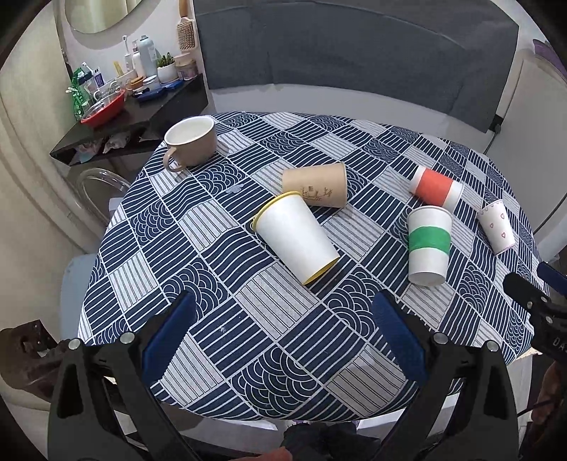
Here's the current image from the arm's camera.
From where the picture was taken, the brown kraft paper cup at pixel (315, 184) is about 27.9 cm away.
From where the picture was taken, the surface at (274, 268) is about 26.7 cm away.
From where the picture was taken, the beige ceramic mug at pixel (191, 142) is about 32.1 cm away.
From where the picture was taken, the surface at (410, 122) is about 65.6 cm away.
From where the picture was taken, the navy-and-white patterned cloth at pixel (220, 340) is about 21.7 cm away.
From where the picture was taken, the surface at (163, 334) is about 7.2 cm away.
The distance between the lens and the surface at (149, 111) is 43.4 cm.
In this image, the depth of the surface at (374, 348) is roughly 20.9 cm.
